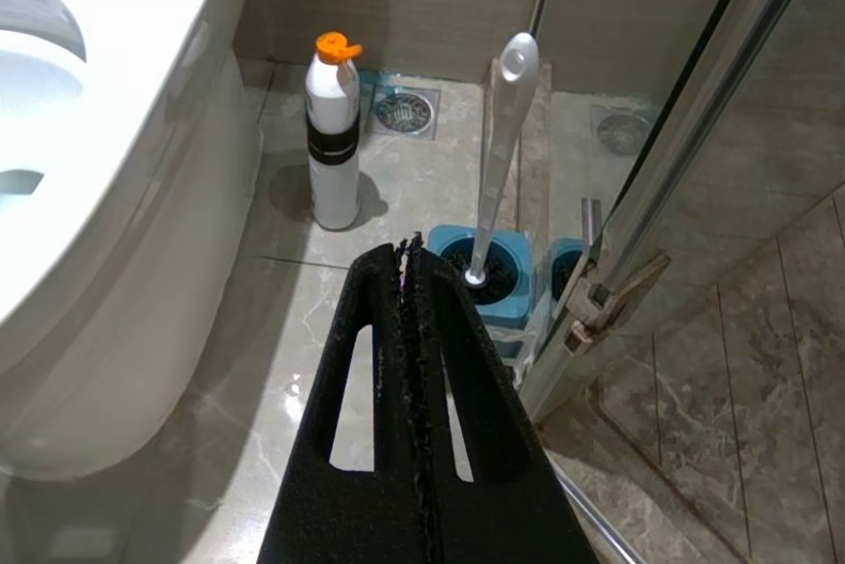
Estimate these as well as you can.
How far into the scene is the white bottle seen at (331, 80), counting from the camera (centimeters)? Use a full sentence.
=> The white bottle seen at (331, 80) is at a depth of 70.3 centimeters.
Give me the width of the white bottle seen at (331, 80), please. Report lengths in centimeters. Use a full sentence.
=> To fit around the white bottle seen at (331, 80), the fingers should spread 5.7 centimeters.
